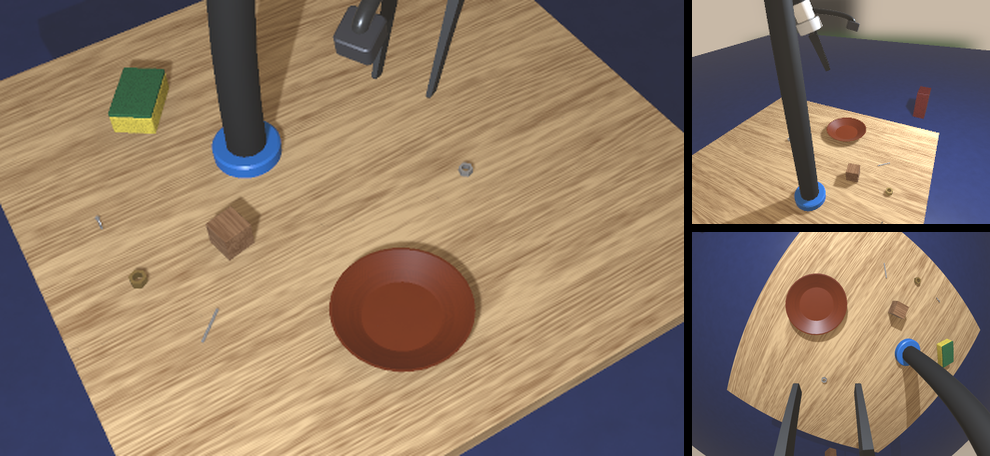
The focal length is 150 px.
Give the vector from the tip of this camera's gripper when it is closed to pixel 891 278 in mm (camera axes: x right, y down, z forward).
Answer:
(159, -229, 255)

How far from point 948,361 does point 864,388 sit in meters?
0.332

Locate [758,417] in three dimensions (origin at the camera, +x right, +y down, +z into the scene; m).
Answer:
(-0.923, 0.821, 1.331)

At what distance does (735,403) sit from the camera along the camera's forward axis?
49.53 inches

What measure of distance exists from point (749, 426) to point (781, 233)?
2048mm

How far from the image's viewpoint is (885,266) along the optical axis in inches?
14.50

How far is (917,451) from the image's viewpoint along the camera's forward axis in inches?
73.58

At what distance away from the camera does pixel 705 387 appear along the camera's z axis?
1.175 metres

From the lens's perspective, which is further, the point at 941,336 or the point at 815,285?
the point at 941,336

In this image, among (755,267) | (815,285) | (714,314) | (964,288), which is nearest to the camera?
(815,285)

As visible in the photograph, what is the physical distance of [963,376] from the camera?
1.427m

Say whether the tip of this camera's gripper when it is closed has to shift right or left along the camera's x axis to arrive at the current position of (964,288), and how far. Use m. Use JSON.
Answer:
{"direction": "right", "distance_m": 1.303}

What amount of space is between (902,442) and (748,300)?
249.4 centimetres

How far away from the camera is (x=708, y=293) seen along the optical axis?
903mm

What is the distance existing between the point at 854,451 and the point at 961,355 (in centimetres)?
184.7

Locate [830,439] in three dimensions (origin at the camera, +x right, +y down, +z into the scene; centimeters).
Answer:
(-4.9, 42.5, 56.0)

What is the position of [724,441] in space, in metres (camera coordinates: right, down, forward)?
(-1.867, 1.561, 1.480)

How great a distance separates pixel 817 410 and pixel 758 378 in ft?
0.786

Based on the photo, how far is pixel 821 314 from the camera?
0.396 m

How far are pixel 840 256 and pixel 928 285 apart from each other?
0.962ft

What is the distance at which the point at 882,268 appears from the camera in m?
0.373

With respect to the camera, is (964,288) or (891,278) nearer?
(891,278)

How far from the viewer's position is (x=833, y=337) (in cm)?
42.3

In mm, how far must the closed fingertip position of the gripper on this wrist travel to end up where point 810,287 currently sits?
315

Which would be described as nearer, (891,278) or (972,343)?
(891,278)

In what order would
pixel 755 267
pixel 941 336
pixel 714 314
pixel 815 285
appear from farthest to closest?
1. pixel 714 314
2. pixel 755 267
3. pixel 941 336
4. pixel 815 285
